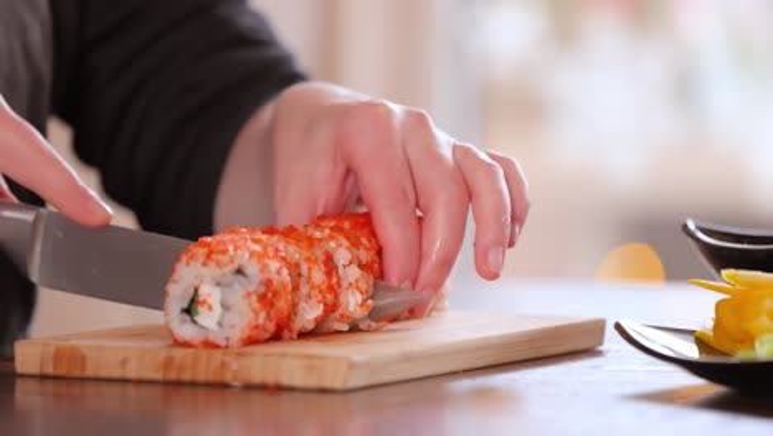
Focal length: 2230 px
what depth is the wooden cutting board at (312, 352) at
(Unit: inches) About 39.6 in
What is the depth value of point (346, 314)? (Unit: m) About 1.085 m
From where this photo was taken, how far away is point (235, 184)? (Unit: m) About 1.423 m
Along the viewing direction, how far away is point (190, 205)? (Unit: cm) About 146.1 cm
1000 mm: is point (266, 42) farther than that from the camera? Yep
